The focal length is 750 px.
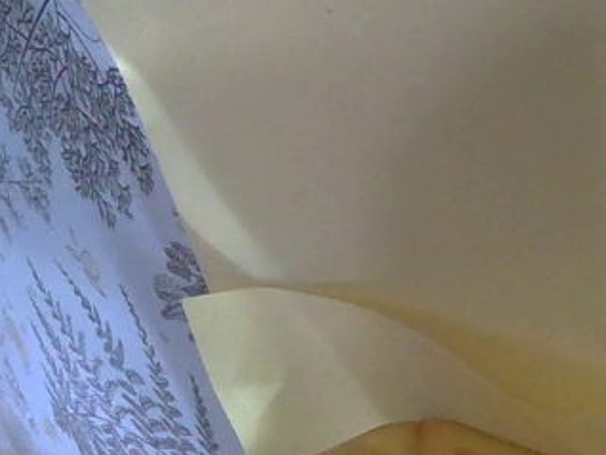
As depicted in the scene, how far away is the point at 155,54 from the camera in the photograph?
112mm

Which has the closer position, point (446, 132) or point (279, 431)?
point (446, 132)

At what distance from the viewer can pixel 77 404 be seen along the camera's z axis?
25.5 centimetres

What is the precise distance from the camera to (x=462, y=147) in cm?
7.0

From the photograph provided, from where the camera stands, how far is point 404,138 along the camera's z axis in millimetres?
76

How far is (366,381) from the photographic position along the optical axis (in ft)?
0.332

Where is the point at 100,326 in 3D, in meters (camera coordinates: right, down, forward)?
(-0.050, 0.024, 0.197)

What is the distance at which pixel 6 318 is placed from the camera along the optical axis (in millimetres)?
295

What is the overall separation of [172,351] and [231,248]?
0.050 m

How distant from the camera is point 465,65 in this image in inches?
2.57

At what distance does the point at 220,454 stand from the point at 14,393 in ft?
0.717

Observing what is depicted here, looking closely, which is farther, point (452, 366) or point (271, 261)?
point (271, 261)

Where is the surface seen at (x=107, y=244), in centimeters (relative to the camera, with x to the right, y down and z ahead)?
(-4.1, 0.3, 16.7)

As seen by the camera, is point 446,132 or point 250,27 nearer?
point 446,132

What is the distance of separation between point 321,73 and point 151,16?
38 millimetres

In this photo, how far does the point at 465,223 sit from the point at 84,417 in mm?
206

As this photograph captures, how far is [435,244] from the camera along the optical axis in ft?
0.257

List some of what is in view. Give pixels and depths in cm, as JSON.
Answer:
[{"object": "paper", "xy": [410, 63], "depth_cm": 7.1}]
